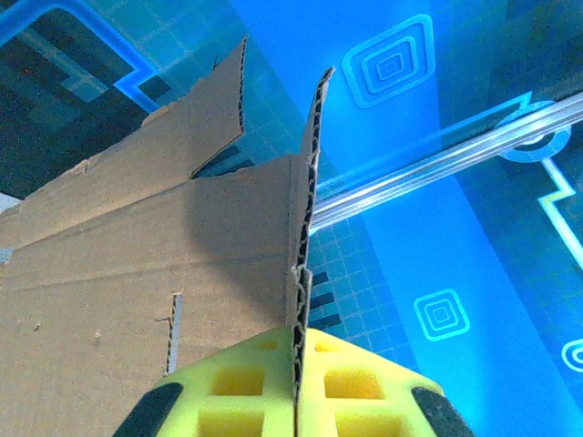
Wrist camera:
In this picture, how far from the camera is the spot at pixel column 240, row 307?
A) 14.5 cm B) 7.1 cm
A)
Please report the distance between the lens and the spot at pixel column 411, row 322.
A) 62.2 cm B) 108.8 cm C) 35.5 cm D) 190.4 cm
A)
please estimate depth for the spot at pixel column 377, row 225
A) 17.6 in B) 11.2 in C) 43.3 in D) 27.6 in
D)
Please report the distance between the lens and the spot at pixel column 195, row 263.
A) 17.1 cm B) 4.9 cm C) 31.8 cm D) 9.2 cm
A)
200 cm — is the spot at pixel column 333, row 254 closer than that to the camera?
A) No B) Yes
B)
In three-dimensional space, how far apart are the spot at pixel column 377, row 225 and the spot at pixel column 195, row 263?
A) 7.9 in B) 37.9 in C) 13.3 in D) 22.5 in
D)
